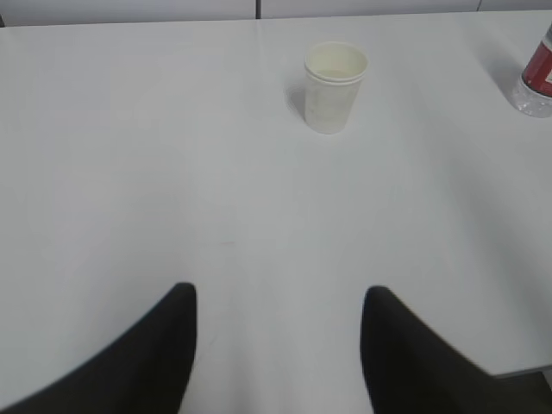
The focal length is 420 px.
Question: Tell me the width of the cup in the real world. Use cm.
Answer: 5.6 centimeters

Question: please estimate depth for the bottle
Use cm.
Answer: 53.1 centimeters

Question: Estimate the distance that separates the cup @ column 336, row 65 and the bottle @ column 531, row 95. Use cm.
Answer: 25.0 centimeters

Question: Length of the cup? Use cm.
Answer: 10.2 centimeters

Question: The cup is how far from the camera? Use cm.
Answer: 49.5 centimeters

